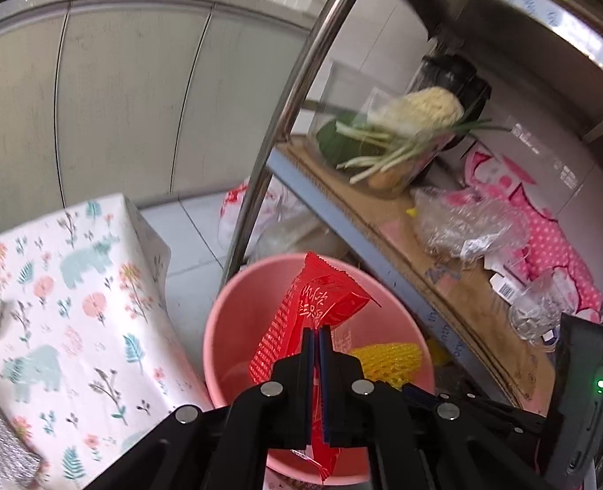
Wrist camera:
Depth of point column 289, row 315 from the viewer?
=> The depth is 5.7 inches.
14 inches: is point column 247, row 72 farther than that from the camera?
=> yes
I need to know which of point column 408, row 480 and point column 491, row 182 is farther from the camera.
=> The more distant is point column 491, row 182.
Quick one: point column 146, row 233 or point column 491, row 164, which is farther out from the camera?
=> Point column 491, row 164 sits farther back.
